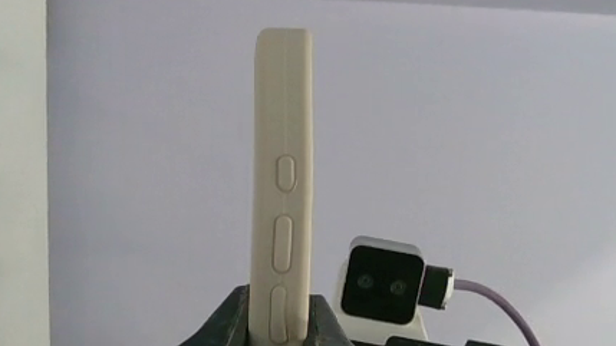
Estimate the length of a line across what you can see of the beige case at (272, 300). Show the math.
Actual span ≈ 1.1 cm
Opposite edges: (250, 300), (308, 301)
Span in pixels = √((308 − 250)² + (301 − 300)²) = 58 px
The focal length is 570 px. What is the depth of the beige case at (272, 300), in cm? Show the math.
Depth = focal length × actual span ÷ span in pixels = 570 × 1.1 ÷ 58 = 10.8 cm
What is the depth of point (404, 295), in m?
0.312
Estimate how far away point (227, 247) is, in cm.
72.5
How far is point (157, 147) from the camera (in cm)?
70.6
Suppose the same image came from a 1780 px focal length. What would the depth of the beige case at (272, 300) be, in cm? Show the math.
Depth = focal length × actual span ÷ span in pixels = 1780 × 1.1 ÷ 58 = 33.8 cm
